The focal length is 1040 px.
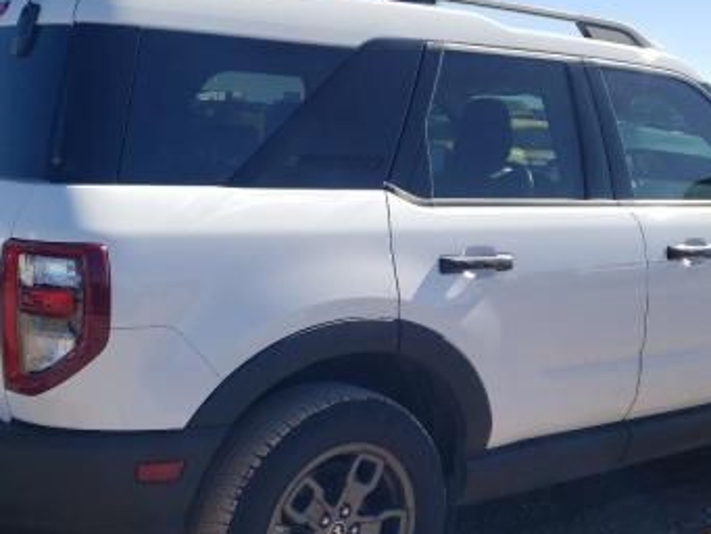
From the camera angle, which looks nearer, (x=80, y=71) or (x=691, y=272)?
(x=80, y=71)

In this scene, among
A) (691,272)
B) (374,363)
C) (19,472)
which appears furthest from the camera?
(691,272)

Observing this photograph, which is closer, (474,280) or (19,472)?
(19,472)

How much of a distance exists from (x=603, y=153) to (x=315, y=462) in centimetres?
157

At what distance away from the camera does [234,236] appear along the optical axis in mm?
2716

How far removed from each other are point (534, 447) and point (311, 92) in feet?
4.59

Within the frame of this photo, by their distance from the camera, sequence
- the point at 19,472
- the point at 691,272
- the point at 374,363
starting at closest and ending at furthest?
1. the point at 19,472
2. the point at 374,363
3. the point at 691,272

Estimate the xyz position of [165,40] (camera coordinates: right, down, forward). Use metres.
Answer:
(-0.50, -0.60, 2.80)

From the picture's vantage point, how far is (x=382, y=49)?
3.17 meters

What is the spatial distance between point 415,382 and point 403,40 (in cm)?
106

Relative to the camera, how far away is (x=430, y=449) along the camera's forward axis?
10.3ft

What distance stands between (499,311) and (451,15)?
3.18ft

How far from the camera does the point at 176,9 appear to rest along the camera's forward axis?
111 inches

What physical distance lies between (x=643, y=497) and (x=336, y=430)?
6.93 ft

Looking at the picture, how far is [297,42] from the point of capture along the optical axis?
3.02 m

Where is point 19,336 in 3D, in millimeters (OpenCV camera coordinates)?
(-826, 173, 2600)

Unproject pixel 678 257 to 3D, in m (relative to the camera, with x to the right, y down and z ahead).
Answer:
(1.16, -0.03, 3.70)

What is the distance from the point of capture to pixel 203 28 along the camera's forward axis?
2.86m

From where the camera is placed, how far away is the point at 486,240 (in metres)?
3.20

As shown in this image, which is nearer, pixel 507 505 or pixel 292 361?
pixel 292 361

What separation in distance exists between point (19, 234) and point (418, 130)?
123 centimetres

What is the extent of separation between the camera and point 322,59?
3064 mm

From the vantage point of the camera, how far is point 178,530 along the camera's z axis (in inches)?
108
